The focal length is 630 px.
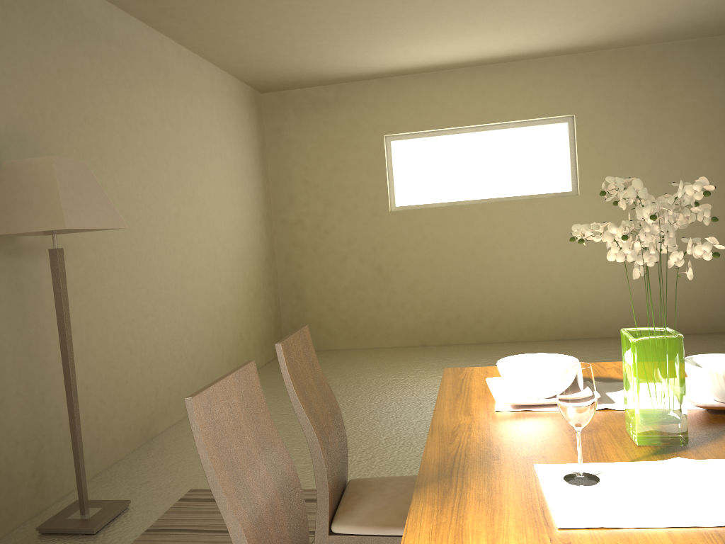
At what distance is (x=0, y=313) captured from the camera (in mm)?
3091

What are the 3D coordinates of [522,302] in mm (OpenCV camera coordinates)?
(1739, 334, 6809)

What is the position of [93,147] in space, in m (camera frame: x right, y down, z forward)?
(-1.69, -0.78, 3.93)

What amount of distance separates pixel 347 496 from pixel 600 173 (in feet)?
18.0

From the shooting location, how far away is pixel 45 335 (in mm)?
3397

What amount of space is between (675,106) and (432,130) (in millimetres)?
2463

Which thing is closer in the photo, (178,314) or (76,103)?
(76,103)

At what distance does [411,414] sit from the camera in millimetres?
4485

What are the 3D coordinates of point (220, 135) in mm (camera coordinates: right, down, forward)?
(-1339, -1286, 5923)

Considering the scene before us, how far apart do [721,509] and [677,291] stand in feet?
19.9

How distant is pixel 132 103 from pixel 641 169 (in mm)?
4963

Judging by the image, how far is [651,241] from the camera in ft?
4.60

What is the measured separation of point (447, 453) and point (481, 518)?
1.11ft

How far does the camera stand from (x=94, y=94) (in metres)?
3.99

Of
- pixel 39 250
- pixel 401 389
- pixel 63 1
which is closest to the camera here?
pixel 39 250

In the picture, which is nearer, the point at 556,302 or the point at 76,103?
the point at 76,103

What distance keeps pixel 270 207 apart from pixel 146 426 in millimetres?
3430

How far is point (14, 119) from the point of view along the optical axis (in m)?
3.27

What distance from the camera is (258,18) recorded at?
476 cm

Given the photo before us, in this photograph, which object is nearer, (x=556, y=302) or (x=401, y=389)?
(x=401, y=389)

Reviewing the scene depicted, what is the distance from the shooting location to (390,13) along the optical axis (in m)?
4.88

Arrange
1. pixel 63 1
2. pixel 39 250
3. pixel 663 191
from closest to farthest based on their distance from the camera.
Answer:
pixel 39 250
pixel 63 1
pixel 663 191

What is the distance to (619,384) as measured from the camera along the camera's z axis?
192 cm
